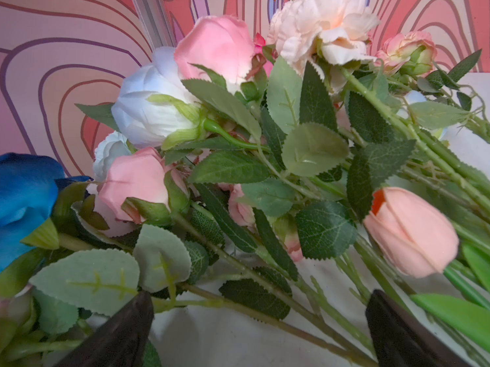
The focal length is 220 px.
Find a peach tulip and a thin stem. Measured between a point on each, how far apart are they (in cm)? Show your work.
Peach tulip: at (412, 231), depth ≈ 10.2 cm
Thin stem: at (279, 324), depth ≈ 14.6 cm
Difference across the image ≈ 8.9 cm
Depth difference = 14.6 - 10.2 = 4.4 cm
Distance = sqrt(difference across the image^2 + depth difference^2) = sqrt(8.9^2 + 4.4^2) = 9.9 cm
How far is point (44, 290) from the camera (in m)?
0.110
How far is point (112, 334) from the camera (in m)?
0.073
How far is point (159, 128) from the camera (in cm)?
15.4
